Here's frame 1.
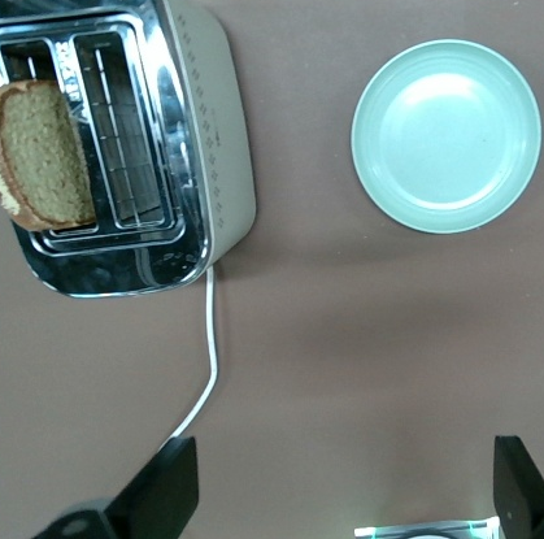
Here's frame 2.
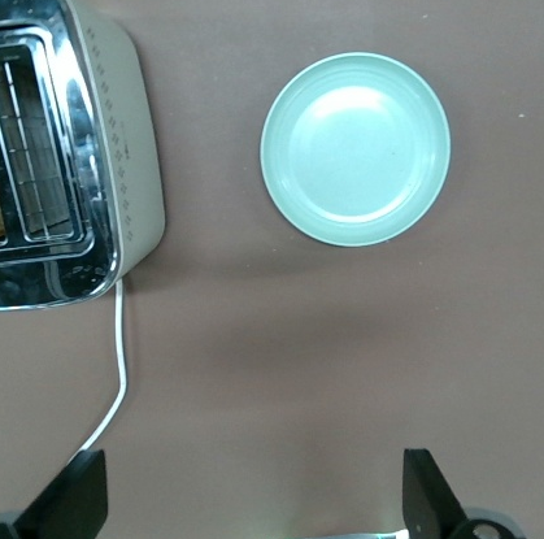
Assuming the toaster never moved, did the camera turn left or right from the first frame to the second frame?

Right

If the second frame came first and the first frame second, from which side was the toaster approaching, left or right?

Left

